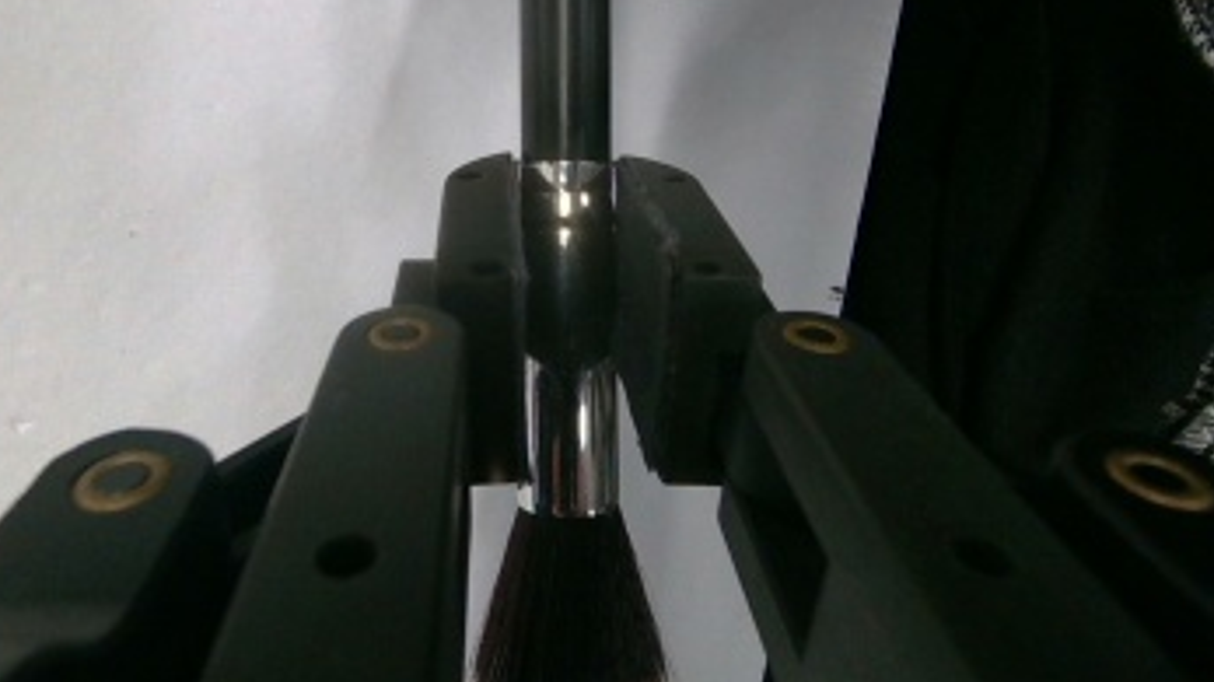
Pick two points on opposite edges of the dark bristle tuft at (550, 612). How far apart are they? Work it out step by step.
Physical size ≈ 2.1 cm
Endpoints: (491, 612), (648, 612)
Apparent size = 648 - 491 = 157 px
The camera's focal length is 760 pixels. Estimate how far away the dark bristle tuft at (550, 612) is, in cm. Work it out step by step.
Distance = focal length * physical size / apparent size = 760 * 2.1 / 157 = 10.2 cm
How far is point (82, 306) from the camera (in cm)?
14.6
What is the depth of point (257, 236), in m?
0.151
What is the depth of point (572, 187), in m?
0.099
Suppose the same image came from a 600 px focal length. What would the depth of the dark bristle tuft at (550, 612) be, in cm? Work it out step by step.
Distance = focal length * physical size / apparent size = 600 * 2.1 / 157 = 8.0 cm
